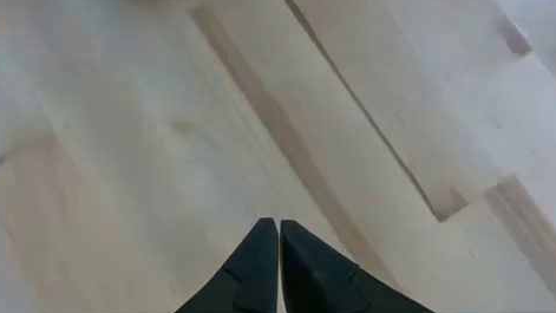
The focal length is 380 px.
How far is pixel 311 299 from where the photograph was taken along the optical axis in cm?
7.7

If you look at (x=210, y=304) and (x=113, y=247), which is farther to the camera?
(x=113, y=247)

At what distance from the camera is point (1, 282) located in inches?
6.79

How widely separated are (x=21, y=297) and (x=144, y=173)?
8.3cm

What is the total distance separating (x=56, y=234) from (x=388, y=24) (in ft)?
0.630

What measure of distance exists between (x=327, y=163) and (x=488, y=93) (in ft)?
0.279

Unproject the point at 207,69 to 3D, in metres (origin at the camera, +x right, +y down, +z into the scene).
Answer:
(-0.035, -0.043, 0.190)

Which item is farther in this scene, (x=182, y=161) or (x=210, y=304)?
(x=182, y=161)

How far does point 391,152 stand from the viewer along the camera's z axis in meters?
0.188

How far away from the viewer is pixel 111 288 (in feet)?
0.572

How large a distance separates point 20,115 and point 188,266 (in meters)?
0.112

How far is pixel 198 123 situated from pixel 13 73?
9.8 cm

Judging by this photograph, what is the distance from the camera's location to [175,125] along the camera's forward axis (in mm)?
186

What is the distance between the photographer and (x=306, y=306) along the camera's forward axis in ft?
0.261

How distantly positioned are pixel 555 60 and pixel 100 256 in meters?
0.238

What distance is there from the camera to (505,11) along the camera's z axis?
199 millimetres

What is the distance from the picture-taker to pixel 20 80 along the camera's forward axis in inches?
7.30

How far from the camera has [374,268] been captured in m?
0.181

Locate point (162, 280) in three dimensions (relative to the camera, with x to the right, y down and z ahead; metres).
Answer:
(-0.054, 0.058, 0.176)

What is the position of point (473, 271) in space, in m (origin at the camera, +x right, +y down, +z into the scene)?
(0.090, 0.053, 0.182)

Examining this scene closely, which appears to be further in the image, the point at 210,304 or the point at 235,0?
the point at 235,0
